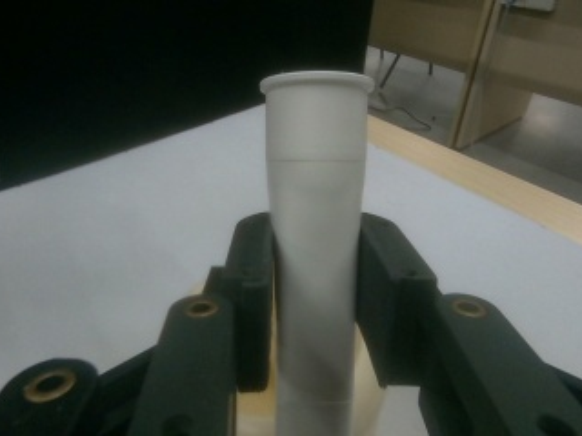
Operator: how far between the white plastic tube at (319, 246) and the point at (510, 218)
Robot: 37.4cm
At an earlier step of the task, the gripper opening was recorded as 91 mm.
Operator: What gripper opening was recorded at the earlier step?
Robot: The recorded gripper opening was 91 mm.
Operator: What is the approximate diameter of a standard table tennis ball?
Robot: A standard table tennis ball is approximately 40 millimetres in diameter.
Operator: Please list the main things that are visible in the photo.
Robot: The view contains a white tube, dark gripper jaws, a cream-coloured object behind the tube, a pale tabletop with a wooden edge, a black area, and wooden furniture in the background.
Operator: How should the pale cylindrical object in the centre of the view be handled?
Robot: It should be gripped gently and kept upright so that it is neither crushed nor tipped.
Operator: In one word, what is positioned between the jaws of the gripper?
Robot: Tube
